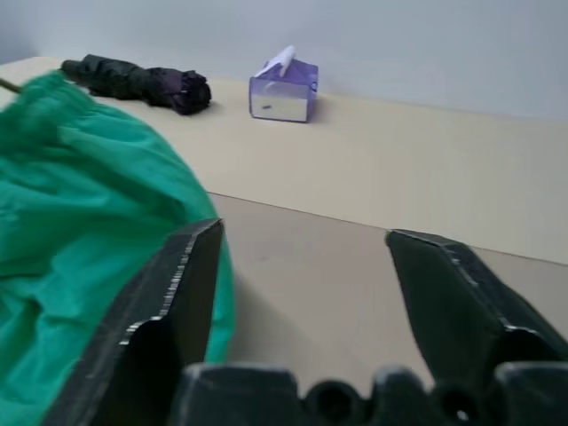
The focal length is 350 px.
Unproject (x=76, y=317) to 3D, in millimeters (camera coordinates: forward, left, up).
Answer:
(180, 107, -54)

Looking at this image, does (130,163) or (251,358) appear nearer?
(130,163)

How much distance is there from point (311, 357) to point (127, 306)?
196 mm

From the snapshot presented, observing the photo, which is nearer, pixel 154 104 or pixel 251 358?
pixel 251 358

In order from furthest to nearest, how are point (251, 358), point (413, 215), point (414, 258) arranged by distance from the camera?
point (413, 215)
point (251, 358)
point (414, 258)

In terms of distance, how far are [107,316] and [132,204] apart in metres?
0.142

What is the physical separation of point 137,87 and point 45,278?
0.473 m

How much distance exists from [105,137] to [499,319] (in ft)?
0.619

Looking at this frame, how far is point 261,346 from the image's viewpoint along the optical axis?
239 millimetres

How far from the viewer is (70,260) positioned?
18.9 centimetres

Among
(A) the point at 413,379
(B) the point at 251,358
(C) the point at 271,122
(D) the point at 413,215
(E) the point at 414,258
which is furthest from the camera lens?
(C) the point at 271,122

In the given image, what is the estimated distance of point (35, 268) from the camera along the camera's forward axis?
0.192m

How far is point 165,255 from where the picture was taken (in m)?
0.072

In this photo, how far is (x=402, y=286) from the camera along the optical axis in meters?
0.096

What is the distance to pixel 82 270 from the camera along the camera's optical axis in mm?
188

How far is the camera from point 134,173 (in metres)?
0.178

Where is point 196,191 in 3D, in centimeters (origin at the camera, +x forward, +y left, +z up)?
(18.0, 4.4, 1.1)

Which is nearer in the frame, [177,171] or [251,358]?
[177,171]

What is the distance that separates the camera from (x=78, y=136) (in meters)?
0.175

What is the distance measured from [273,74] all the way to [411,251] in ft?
1.651

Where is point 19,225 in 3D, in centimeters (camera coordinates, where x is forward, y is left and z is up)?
(17.9, 13.7, -0.7)

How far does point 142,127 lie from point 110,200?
1.70 inches

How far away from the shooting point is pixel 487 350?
62mm
